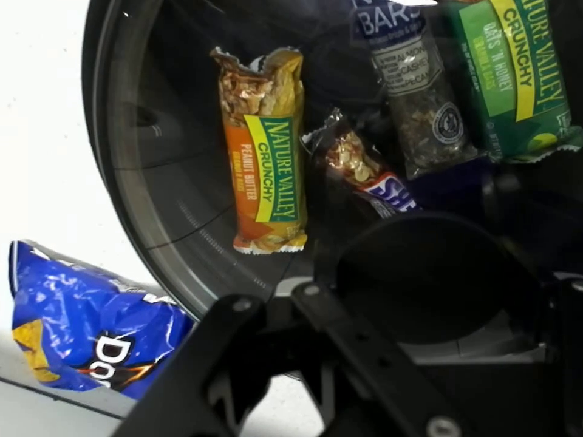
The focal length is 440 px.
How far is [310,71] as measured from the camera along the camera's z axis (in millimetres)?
232

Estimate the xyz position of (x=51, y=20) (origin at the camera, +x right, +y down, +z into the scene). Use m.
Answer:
(-0.127, -0.106, 0.250)

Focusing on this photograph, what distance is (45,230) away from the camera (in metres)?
0.34

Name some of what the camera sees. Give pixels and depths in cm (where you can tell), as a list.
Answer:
- clear-wrapped bar (424, 103)
- orange bar (268, 175): 24.5 cm
- purple bar (369, 175): 22.8 cm
- green bar (515, 79): 19.5 cm
- blue bag (92, 321): 31.9 cm

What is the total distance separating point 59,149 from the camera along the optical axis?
0.30 m

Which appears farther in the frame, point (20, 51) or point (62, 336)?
point (62, 336)

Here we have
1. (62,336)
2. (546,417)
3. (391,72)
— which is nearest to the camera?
(546,417)

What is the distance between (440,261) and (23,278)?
31.2cm

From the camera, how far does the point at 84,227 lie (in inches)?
13.03

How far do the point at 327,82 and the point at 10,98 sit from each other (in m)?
0.19

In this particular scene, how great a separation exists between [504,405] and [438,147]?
0.16 meters

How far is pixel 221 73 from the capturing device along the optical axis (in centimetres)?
22.7

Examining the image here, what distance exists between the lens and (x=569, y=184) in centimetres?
23.7

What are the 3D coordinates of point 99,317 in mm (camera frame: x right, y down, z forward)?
(-132, 68, 321)

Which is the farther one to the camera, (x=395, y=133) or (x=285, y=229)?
(x=285, y=229)

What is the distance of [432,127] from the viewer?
0.711 ft

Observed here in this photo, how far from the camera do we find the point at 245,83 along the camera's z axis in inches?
8.77
